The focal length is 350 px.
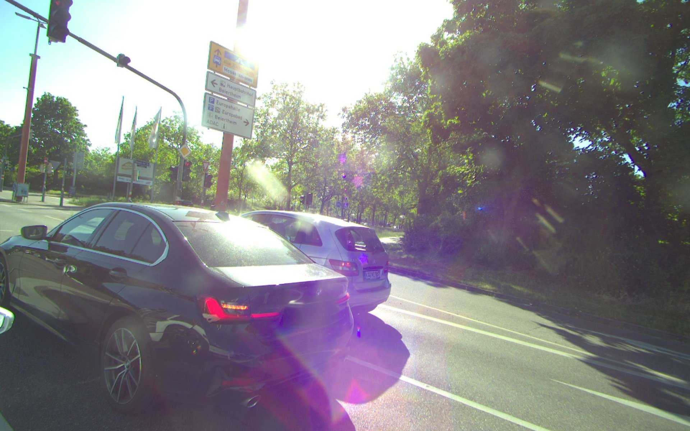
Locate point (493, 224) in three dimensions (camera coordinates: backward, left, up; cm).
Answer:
(-1626, -673, 4)

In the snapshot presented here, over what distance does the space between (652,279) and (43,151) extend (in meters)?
67.3

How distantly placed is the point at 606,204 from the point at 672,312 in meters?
5.25

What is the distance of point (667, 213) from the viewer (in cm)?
1304

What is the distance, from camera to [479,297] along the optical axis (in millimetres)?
10100

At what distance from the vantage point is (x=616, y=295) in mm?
10800

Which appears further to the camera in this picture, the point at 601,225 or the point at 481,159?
the point at 601,225

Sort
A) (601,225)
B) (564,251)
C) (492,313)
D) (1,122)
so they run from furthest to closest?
(1,122) > (601,225) > (564,251) > (492,313)

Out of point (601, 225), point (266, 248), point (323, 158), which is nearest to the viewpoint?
point (266, 248)

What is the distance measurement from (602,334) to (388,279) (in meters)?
5.07

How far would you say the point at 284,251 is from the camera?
3.33 m

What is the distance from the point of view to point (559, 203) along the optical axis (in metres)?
15.2

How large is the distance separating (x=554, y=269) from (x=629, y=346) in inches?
224

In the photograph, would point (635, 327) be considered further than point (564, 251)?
No

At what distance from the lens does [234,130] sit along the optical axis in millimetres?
13234

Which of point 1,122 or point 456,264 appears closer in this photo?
point 456,264

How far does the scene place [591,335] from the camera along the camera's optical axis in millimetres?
7208

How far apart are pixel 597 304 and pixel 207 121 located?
44.6 ft

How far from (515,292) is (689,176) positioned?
17.1 feet

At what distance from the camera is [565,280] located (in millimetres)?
11767

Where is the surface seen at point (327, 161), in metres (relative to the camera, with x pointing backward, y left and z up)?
(-34.77, 1.87, 5.99)

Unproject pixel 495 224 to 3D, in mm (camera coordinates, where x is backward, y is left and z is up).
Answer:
(-16103, -6776, 30)

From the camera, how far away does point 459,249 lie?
1565cm
